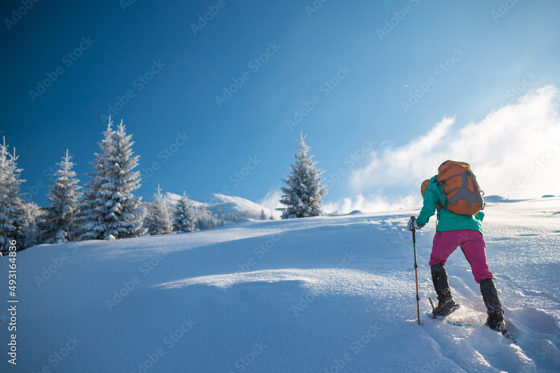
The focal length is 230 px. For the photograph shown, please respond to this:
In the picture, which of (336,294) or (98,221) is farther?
(98,221)

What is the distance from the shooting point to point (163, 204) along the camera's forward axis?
90.1 ft

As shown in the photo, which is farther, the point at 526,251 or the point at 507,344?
the point at 526,251

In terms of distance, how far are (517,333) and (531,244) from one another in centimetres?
291

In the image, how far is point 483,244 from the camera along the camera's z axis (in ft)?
8.61

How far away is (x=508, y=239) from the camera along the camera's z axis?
4664 millimetres

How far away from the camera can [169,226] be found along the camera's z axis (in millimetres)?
26938

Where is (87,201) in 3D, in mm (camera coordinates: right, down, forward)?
(-14571, 1142, 17109)

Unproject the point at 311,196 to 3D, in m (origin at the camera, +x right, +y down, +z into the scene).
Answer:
(2.98, 0.95, 21.31)

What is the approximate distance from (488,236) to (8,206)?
92.2 feet

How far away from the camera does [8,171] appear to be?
18531 millimetres

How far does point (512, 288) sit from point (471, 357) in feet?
5.92

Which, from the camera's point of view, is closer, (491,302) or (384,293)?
(491,302)

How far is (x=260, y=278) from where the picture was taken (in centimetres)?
362

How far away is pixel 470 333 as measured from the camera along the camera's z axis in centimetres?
233

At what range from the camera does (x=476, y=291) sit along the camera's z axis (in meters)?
3.18

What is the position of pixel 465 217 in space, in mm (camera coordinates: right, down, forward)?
(2190, 363, 2672)

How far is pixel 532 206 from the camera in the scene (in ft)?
28.1

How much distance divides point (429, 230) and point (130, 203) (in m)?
19.5

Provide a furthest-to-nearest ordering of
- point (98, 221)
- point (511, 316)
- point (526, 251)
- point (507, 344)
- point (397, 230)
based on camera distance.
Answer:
point (98, 221) → point (397, 230) → point (526, 251) → point (511, 316) → point (507, 344)

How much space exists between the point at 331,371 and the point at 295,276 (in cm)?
170

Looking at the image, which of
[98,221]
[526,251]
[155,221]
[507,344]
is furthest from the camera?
[155,221]

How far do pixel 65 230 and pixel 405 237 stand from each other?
25324 millimetres
